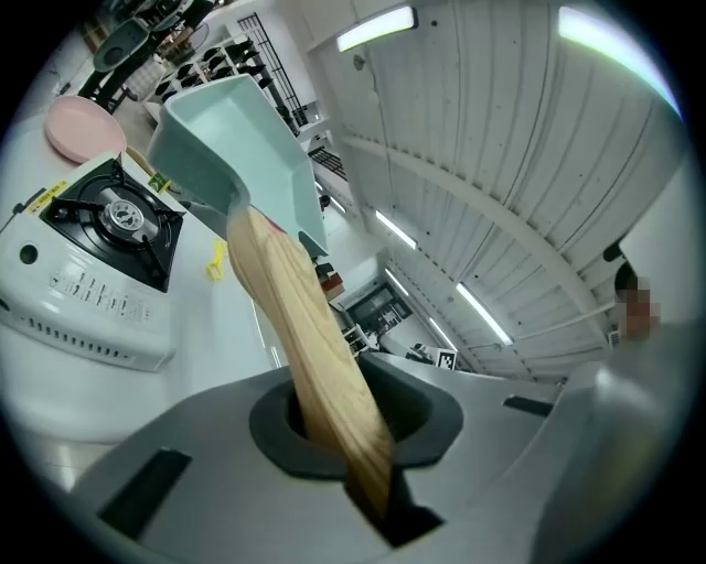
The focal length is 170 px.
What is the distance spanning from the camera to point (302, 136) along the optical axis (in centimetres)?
196.4

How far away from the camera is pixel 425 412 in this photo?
0.05 metres

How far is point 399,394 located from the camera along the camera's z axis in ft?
0.21

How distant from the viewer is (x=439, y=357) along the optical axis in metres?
0.34

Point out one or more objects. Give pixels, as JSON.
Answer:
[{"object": "pan", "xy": [231, 144]}, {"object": "handle", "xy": [297, 331]}, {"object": "stove", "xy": [89, 292]}]

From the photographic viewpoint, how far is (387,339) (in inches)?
13.65

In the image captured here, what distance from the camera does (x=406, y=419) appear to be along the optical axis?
6.0 cm
